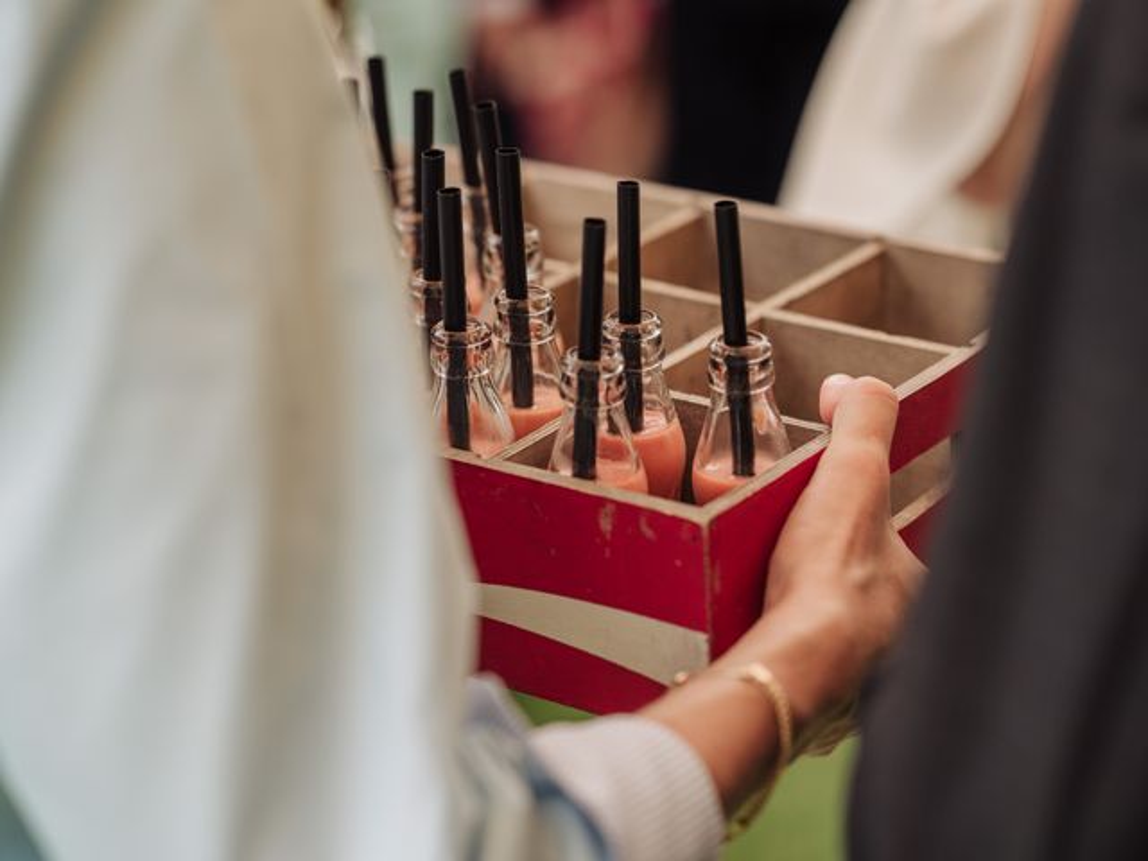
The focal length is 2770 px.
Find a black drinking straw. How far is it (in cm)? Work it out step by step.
Location: (736, 330)
Opposite edges: (725, 201), (743, 474)
Size in the image = √((743 - 725)² + (474 - 201)²) = 274 px
Physical size ≈ 14.2 cm
Distance = focal length × physical size / size in the image = 2770 × 14.2 / 274 = 143.6 cm
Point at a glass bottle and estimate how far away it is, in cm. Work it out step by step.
Location: (650, 400)
Opposite edges: (616, 311), (671, 497)
Size in the image = √((671 - 616)² + (497 - 311)²) = 194 px
Physical size ≈ 10.5 cm
Distance = focal length × physical size / size in the image = 2770 × 10.5 / 194 = 149.9 cm
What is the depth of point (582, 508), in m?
1.409
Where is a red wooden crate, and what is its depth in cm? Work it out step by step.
Location: (705, 562)
Opposite edges: (495, 669), (894, 244)
Size in the image = √((894 - 495)² + (669 - 244)²) = 583 px
Physical size ≈ 31.0 cm
Distance = focal length × physical size / size in the image = 2770 × 31.0 / 583 = 147.3 cm
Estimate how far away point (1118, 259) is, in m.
1.019
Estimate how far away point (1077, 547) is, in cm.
103.8
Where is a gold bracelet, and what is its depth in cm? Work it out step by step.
Location: (782, 736)
Opposite edges: (752, 822), (757, 662)
Size in the image = √((757 - 752)² + (822 - 662)²) = 160 px
Physical size ≈ 7.4 cm
Distance = focal length × physical size / size in the image = 2770 × 7.4 / 160 = 128.1 cm
